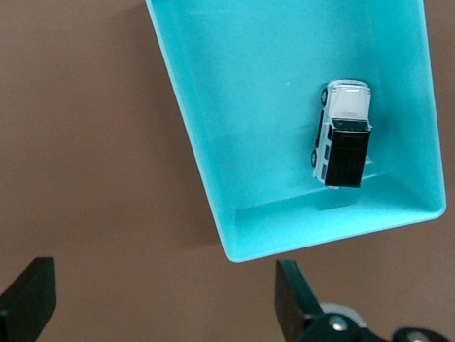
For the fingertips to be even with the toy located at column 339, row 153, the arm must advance 27.0 cm.
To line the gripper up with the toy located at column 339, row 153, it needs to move 18.2 cm right.
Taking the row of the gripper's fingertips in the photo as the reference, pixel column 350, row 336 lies below it.
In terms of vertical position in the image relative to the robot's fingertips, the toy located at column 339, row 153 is further up.
